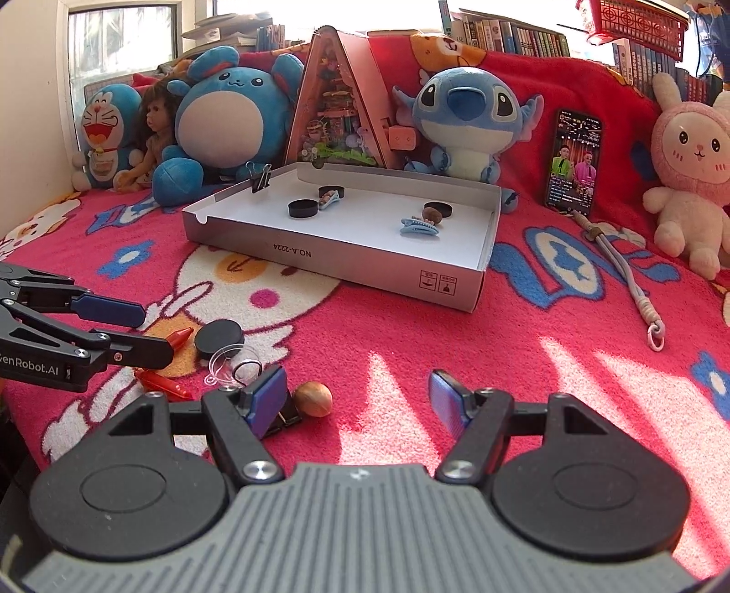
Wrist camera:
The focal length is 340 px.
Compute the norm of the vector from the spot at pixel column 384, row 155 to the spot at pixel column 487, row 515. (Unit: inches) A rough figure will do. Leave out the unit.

18

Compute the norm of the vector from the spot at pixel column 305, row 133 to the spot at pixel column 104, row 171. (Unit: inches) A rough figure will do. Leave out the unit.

19

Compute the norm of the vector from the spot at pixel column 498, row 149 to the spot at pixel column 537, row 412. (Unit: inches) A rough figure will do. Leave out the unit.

16

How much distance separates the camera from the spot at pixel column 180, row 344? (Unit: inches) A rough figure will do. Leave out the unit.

8

